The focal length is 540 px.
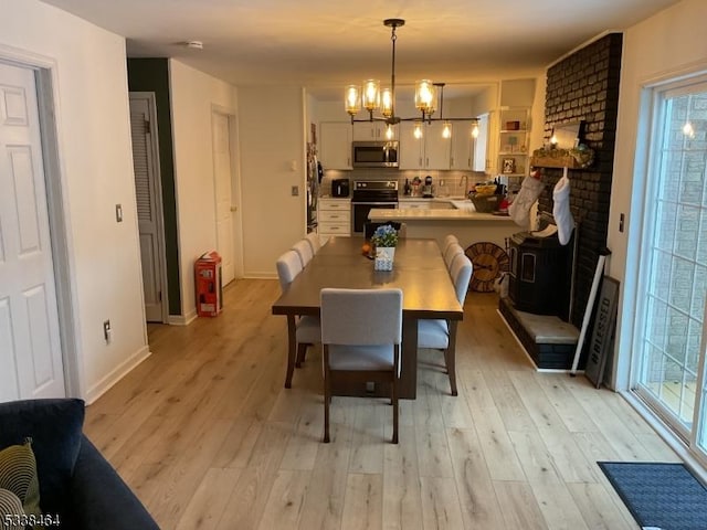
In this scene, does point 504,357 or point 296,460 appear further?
point 504,357

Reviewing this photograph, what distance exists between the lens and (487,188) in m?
6.32

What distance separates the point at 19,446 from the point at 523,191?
4.80 meters

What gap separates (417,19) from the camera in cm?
331

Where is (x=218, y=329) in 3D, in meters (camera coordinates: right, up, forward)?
(-1.23, -0.59, 4.95)

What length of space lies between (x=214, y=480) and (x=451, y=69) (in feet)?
13.9

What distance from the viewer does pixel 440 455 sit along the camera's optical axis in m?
2.85

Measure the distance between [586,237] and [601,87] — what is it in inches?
42.4

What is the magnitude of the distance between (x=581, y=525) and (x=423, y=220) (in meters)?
4.10

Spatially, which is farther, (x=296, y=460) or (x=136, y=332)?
(x=136, y=332)

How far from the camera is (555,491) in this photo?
2527 mm

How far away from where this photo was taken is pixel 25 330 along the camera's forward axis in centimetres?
301

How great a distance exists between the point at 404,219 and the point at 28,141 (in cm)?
383

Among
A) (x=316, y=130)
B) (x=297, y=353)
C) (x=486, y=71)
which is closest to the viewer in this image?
(x=297, y=353)

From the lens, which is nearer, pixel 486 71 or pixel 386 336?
pixel 386 336

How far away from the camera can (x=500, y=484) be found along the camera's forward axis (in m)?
2.59

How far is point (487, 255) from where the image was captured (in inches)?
241

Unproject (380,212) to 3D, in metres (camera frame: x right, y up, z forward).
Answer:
(0.31, 0.60, 6.21)

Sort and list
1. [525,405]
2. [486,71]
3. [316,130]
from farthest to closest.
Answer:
[316,130] → [486,71] → [525,405]

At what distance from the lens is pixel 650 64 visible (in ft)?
10.6

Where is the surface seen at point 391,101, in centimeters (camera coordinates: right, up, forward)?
(27, 116, 383)

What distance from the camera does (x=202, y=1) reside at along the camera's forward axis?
2949mm

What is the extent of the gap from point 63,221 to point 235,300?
2.81 m
